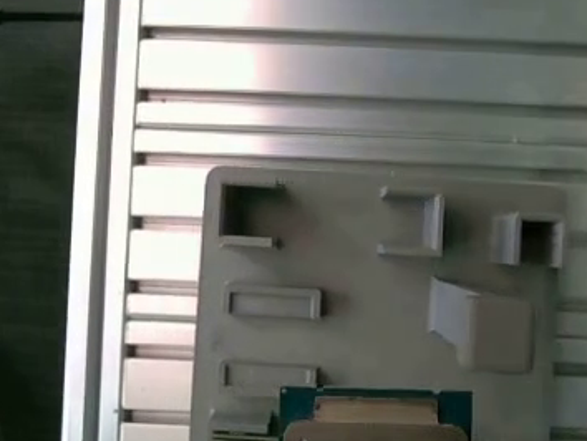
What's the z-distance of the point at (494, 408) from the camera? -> Roughly 392 millimeters.
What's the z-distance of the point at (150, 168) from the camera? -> Roughly 418 millimeters.
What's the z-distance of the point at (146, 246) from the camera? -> Roughly 417 millimeters.
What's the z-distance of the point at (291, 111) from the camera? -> Roughly 413 millimeters.
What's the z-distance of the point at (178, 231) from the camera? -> Roughly 416 millimeters.
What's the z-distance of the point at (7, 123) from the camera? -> Roughly 1312 millimeters.
